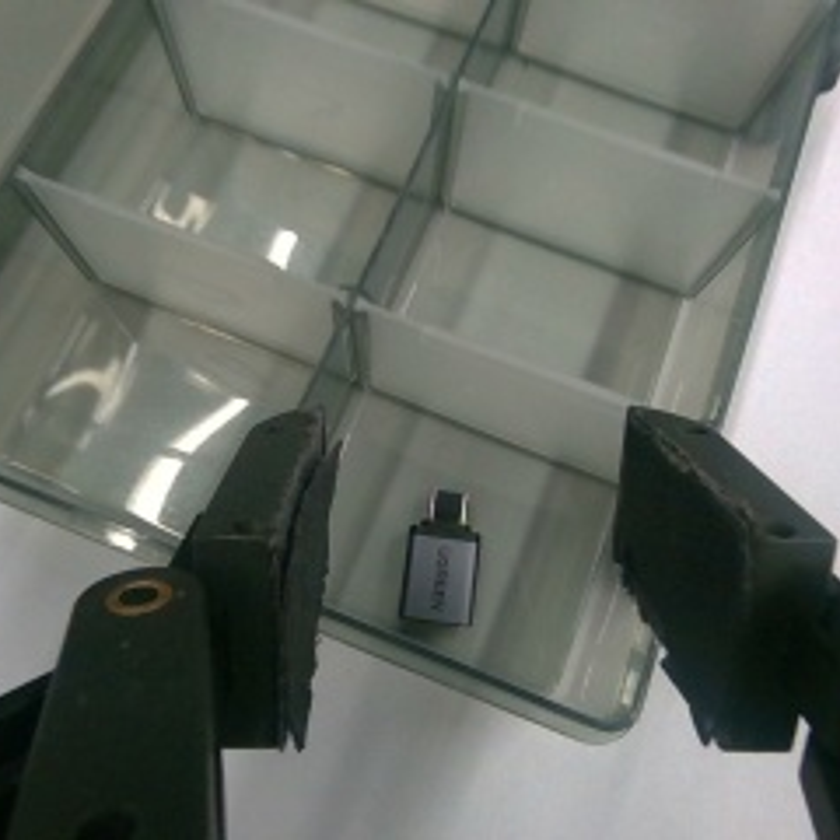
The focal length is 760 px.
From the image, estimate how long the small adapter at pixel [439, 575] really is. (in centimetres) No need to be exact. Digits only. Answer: 3
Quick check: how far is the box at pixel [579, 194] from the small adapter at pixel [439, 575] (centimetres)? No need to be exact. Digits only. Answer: 8
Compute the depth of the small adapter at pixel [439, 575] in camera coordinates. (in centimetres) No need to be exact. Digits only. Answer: 15
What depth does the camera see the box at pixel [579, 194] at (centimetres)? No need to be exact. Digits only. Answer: 16
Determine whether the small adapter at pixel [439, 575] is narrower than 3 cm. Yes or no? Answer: Yes.
